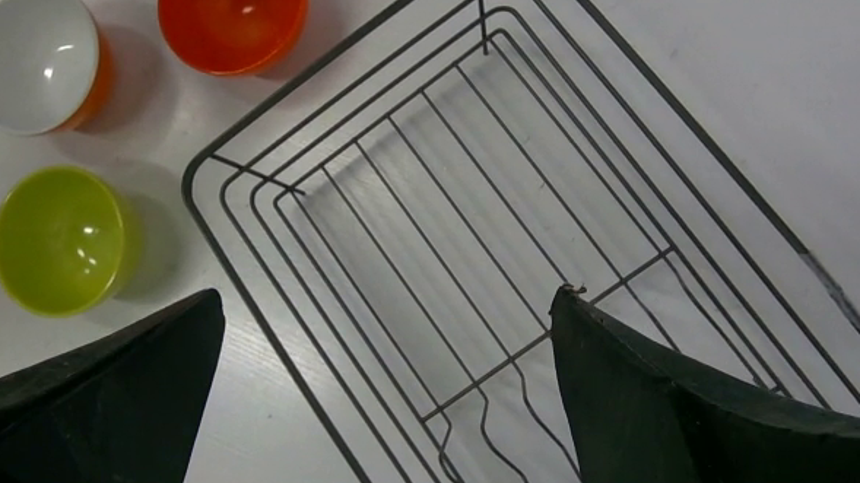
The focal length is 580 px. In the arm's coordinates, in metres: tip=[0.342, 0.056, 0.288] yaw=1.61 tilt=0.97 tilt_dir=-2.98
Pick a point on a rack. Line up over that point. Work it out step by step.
Rack: at (482, 155)
Spot straight below the gripper: (465, 290)
Error right in the picture: about 0.014 m
Error up in the picture: about 0.099 m
Picture right, in the arm's axes = (cos(yaw), sin(yaw)) = (cos(1.61), sin(1.61)) = (-0.039, 0.999)
Picture up, in the arm's axes = (-sin(yaw), cos(yaw)) = (-0.999, -0.039)
Move = error right * picture right + error up * picture up = 0.014 * (-0.039, 0.999) + 0.099 * (-0.999, -0.039) = (-0.099, 0.010) m
Target = tip + move = (0.342, 0.056) + (-0.099, 0.010) = (0.243, 0.066) m
Distance to move = sqrt((-0.099)^2 + 0.010^2) = 0.100 m
Lined up already (within 0.02 m)? 0.100 >= 0.02, so no
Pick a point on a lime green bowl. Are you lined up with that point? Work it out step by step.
Lime green bowl: at (66, 244)
Spot straight below the gripper: (465, 290)
Error right in the picture: about -0.315 m
Error up in the picture: about 0.035 m
Picture right, in the arm's axes = (cos(yaw), sin(yaw)) = (cos(1.61), sin(1.61)) = (-0.039, 0.999)
Picture up, in the arm's axes = (-sin(yaw), cos(yaw)) = (-0.999, -0.039)
Move = error right * picture right + error up * picture up = -0.315 * (-0.039, 0.999) + 0.035 * (-0.999, -0.039) = (-0.023, -0.316) m
Target = tip + move = (0.342, 0.056) + (-0.023, -0.316) = (0.319, -0.260) m
Distance to move = sqrt((-0.023)^2 + (-0.316)^2) = 0.317 m
Lined up (within 0.02 m)? 0.317 >= 0.02, so no
